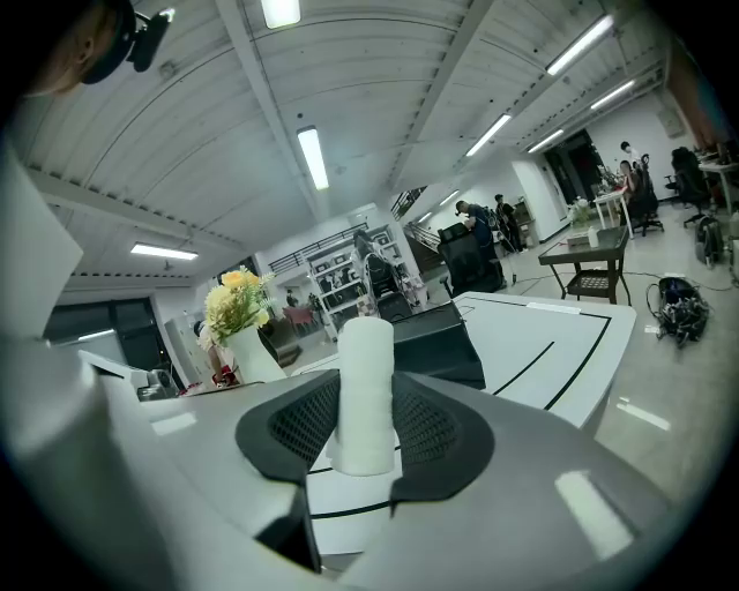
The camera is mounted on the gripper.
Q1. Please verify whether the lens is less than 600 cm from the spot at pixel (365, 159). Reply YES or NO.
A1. YES

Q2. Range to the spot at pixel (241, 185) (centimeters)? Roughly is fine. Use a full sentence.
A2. The spot at pixel (241, 185) has a depth from the camera of 195 cm.

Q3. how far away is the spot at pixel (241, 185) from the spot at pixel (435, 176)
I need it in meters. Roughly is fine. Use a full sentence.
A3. The estimated distance from the spot at pixel (241, 185) to the spot at pixel (435, 176) is 4.30 m.

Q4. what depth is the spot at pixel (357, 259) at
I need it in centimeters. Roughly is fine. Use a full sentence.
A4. Along the camera's viewing axis, the spot at pixel (357, 259) is 182 cm out.

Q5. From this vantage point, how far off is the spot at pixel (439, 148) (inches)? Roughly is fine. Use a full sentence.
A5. The spot at pixel (439, 148) has a depth from the camera of 114 in.

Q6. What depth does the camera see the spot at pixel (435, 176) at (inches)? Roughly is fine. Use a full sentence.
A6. The spot at pixel (435, 176) appears at a camera distance of 153 in.

